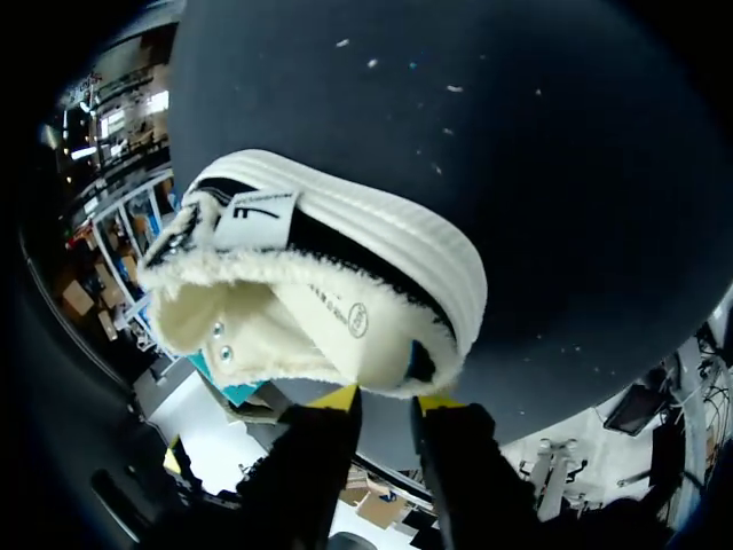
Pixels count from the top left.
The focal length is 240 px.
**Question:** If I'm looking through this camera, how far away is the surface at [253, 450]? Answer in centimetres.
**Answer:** 235.6 centimetres

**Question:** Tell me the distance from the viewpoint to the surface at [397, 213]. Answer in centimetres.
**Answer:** 9.1 centimetres

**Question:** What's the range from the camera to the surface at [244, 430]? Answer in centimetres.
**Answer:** 253.8 centimetres

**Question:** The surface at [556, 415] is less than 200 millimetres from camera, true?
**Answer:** yes

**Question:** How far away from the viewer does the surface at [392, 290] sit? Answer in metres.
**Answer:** 0.075 metres

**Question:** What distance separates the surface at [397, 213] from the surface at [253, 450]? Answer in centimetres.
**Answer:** 355.1 centimetres

